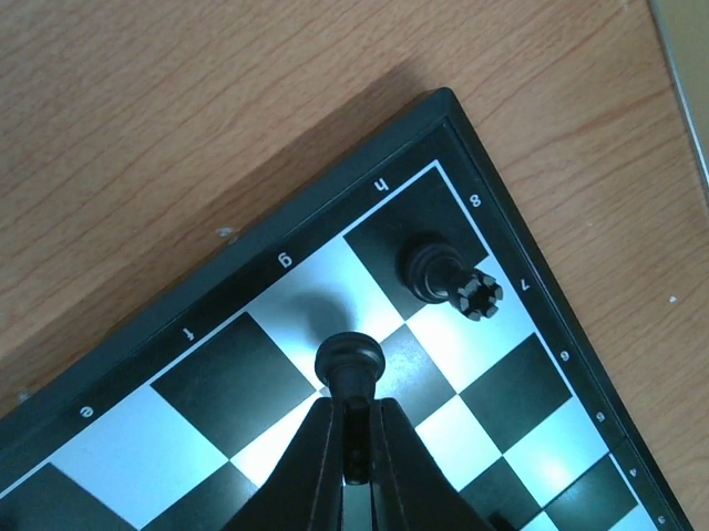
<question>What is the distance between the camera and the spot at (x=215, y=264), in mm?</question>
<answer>Maybe 109 millimetres.</answer>
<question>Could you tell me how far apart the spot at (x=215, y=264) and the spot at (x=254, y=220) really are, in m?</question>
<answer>About 0.021 metres.</answer>
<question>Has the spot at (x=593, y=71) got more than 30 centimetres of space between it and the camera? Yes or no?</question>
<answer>No</answer>
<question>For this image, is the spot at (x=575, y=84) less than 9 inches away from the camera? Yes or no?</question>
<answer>Yes</answer>
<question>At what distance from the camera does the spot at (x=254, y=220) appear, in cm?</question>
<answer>Depth: 12.4 centimetres.</answer>
